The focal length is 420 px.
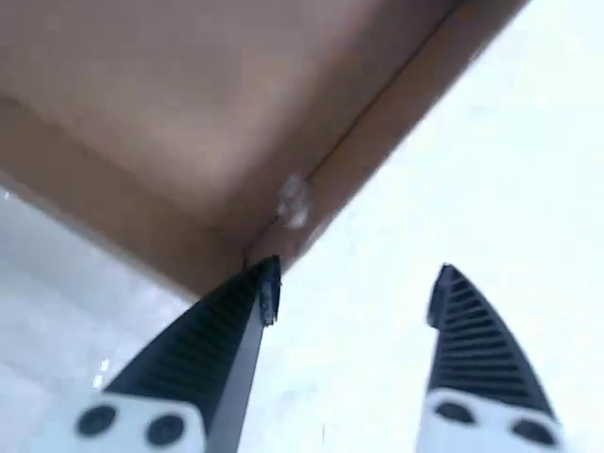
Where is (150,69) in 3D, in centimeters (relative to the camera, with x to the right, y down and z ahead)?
(-6.5, -6.4, 17.4)

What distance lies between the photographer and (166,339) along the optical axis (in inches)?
3.73

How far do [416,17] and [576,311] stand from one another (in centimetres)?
15.8

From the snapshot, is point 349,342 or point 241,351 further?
point 349,342

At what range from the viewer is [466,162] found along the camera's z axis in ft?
0.611

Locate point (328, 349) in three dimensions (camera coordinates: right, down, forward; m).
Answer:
(0.009, 0.060, 0.209)

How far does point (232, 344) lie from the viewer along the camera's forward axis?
0.100 metres

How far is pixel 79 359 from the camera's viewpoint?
20.3cm

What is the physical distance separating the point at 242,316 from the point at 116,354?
0.125 metres

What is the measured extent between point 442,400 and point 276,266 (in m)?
0.069

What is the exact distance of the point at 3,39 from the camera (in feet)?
0.545

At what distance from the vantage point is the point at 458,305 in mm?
107

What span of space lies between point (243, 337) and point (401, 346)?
127 millimetres

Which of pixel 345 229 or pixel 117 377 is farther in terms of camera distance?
pixel 345 229

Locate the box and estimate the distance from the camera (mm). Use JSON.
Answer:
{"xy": [189, 112], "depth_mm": 180}

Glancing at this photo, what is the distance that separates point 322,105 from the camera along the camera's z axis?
7.21 inches

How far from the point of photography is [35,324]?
19.6 cm

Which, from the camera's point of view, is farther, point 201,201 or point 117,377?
point 201,201
